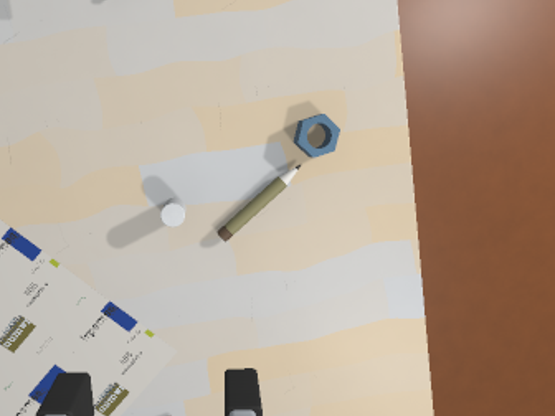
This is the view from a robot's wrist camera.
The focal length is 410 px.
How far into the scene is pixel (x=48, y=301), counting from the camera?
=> The camera is 338 mm from pixel (x=48, y=301).
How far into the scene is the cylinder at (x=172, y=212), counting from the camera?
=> The camera is 316 mm from the cylinder at (x=172, y=212).
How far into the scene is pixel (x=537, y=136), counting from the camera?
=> The camera is 1303 mm from pixel (x=537, y=136).
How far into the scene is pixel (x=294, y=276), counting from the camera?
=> The camera is 380 mm from pixel (x=294, y=276).
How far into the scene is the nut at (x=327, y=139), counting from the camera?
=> The camera is 354 mm from the nut at (x=327, y=139).
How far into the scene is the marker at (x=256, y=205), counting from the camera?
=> The camera is 348 mm from the marker at (x=256, y=205).
